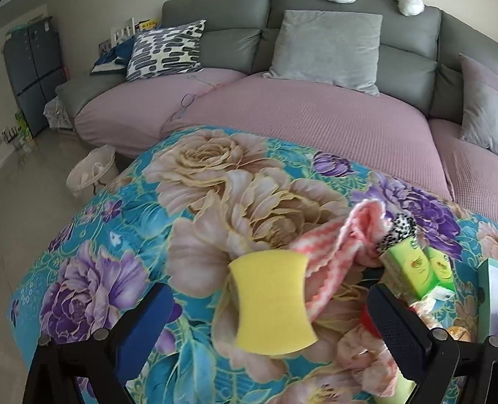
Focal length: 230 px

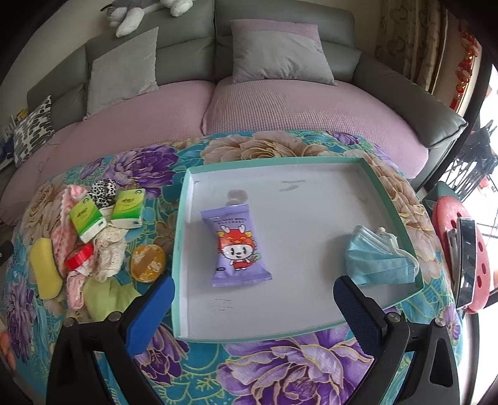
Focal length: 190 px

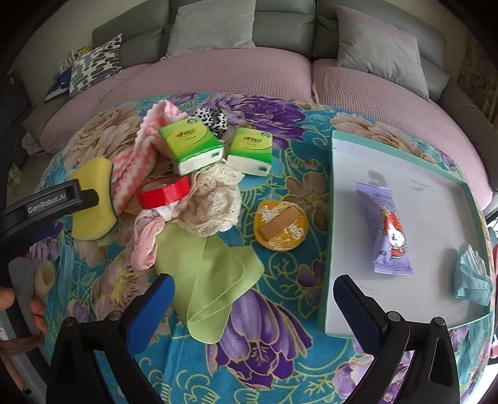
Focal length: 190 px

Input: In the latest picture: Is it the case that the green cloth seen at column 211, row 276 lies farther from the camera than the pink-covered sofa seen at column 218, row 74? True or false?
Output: false
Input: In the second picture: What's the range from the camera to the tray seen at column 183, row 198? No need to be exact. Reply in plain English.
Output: I'd estimate 9 inches.
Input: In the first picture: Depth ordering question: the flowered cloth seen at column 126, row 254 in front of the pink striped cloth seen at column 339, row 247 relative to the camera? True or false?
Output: false
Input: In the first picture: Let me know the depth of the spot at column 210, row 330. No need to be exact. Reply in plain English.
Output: Approximately 8 inches.
